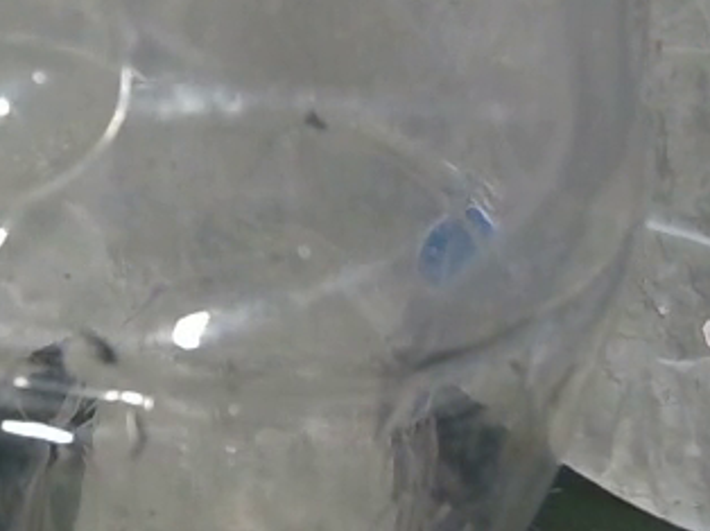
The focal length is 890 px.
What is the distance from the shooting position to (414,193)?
0.981 ft

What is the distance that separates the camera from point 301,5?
31.5cm

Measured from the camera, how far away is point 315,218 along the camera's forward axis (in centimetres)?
30.8

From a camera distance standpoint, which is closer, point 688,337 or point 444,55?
point 688,337

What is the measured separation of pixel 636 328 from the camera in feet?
0.905

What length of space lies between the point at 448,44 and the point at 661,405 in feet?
0.438

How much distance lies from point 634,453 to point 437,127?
0.120 m

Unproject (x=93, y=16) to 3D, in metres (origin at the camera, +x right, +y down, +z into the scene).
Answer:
(-0.103, -0.098, 0.342)

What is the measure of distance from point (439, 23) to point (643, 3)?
0.064m

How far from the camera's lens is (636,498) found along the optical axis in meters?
0.274

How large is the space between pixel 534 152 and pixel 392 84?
53 millimetres

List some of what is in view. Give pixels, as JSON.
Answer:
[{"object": "clear bottle", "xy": [175, 222]}]

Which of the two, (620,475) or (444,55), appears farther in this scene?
(444,55)

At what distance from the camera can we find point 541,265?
29.0cm

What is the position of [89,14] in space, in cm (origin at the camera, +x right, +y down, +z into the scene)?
(-10.5, -9.9, 34.3)

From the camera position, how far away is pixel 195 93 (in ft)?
1.064

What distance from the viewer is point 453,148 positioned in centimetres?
29.7

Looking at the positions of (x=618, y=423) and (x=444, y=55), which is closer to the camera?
(x=618, y=423)
